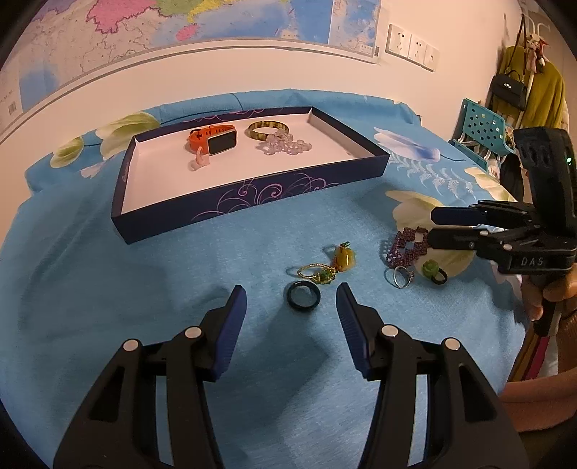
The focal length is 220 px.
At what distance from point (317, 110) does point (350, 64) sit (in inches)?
8.00

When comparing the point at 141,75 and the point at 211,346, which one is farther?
the point at 141,75

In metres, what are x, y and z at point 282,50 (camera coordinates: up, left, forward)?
(0.346, 0.014, 0.317)

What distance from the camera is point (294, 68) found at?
35.4 centimetres

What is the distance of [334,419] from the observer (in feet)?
0.29

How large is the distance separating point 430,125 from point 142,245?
91.5 cm

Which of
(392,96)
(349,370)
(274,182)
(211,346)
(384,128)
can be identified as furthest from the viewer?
(392,96)

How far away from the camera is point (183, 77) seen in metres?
0.28

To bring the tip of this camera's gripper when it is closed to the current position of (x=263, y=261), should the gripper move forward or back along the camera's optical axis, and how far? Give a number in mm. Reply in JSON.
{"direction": "forward", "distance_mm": 30}

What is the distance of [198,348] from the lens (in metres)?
0.07

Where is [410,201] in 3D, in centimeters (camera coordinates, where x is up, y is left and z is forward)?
(3.6, -13.9, 22.9)

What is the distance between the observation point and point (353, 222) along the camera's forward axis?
19.7cm

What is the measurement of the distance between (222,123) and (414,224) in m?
0.29

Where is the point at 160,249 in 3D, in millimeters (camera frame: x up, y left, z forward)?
(-13, 105, 156)

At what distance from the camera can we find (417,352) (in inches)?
2.53

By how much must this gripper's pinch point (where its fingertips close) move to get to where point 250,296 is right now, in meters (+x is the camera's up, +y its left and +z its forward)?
(-0.007, 0.026, 0.010)

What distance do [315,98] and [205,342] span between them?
1.533 feet

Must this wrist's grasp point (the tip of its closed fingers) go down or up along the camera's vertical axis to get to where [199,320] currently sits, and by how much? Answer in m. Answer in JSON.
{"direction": "down", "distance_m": 0.021}

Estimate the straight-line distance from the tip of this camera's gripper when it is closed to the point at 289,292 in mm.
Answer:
14

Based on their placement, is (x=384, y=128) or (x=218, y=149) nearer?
(x=218, y=149)

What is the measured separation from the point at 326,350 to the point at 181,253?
126mm

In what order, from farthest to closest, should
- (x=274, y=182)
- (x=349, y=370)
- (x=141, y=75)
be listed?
1. (x=141, y=75)
2. (x=274, y=182)
3. (x=349, y=370)

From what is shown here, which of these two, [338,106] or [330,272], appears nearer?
[330,272]

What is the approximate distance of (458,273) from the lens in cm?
16.5

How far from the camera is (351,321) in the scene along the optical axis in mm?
90

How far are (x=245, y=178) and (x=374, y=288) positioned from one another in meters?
0.17

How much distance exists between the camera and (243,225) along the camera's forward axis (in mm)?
183
